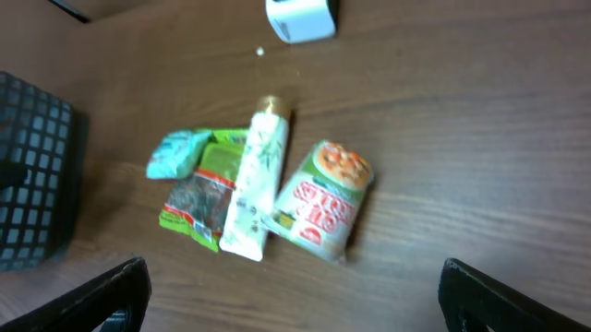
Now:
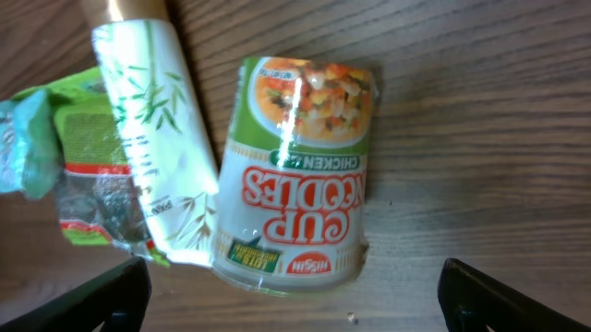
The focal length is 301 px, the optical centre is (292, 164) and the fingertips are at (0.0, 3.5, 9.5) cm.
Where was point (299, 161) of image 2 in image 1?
[325, 185]
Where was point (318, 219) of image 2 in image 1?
[323, 214]
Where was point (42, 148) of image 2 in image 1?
[193, 157]
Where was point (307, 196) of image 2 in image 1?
[322, 201]
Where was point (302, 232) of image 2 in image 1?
[314, 217]
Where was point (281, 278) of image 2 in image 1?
[294, 235]
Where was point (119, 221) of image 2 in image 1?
[207, 210]
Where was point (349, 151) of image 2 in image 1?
[349, 191]
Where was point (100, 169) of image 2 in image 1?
[215, 177]
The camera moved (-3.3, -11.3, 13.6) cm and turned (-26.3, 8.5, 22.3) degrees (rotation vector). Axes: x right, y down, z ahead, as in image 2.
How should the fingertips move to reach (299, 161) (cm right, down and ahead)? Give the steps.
In image 1: (325, 185)
Lens distortion: small
With the camera's turn undone = (325, 185) rotated by (26.3, -8.5, -22.3) degrees = (259, 38)
Disparity in y = 38 − 161 = -123 px
Pixels from centre = 38 − 164 = -126 px
Depth = (focal length × move down − pixels from centre × move ahead) / disparity = (301 × (-11.3) − (-126) × 13.6) / (-123) = (-3401.3 − (-1713.6)) / (-123) = -1687.7 / (-123) = 13.7 cm
Right of the camera = (x − centre x) × depth / focal length = (299 − 292) × 13.7 / 301 = 0.3 cm
Down from the camera = (y − centre y) × depth / focal length = (161 − 164) × 13.7 / 301 = -0.1 cm
From the fingertips = (right, down, depth) − fingertips = (0.3, -0.1, 13.7) − (0.0, 3.5, 9.5) = (0.3, -3.6, 4.2) cm
Between the fingers? no
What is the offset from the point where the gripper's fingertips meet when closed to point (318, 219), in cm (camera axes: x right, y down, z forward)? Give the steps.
In image 1: (323, 214)
Lens distortion: small
With the camera's turn undone = (323, 214) rotated by (26.3, -8.5, -22.3) degrees = (268, 69)
Disparity in y = 69 − 219 = -150 px
Pixels from centre = 69 − 164 = -95 px
Depth = (focal length × move down − pixels from centre × move ahead) / disparity = (301 × (-11.3) − (-95) × 13.6) / (-150) = (-3401.3 − (-1292)) / (-150) = -2109.3 / (-150) = 14.1 cm
Right of the camera = (x − centre x) × depth / focal length = (318 − 292) × 14.1 / 301 = 1.2 cm
Down from the camera = (y − centre y) × depth / focal length = (219 − 164) × 14.1 / 301 = 2.6 cm
From the fingertips = (right, down, depth) − fingertips = (1.2, 2.6, 14.1) − (0.0, 3.5, 9.5) = (1.2, -0.9, 4.6) cm
Between the fingers? no
